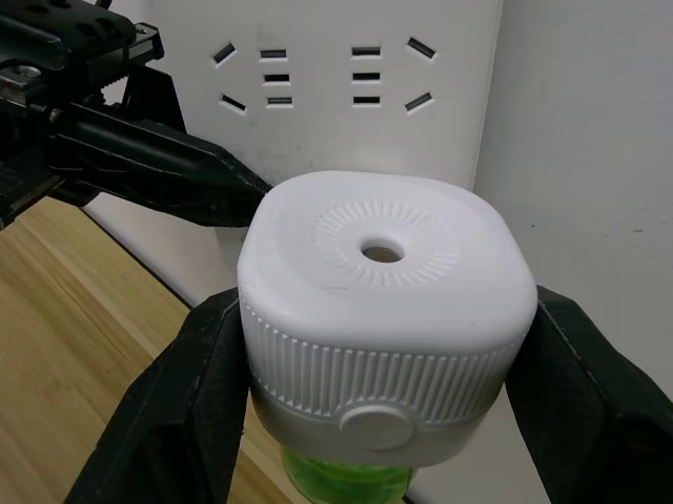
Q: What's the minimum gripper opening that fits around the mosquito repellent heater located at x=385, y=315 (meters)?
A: around 0.05 meters
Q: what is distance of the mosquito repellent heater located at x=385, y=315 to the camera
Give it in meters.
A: around 0.07 meters
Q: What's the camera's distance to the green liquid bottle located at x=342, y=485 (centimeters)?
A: around 10 centimeters
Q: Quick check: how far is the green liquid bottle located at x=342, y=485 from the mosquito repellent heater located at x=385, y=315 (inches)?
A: around 2 inches
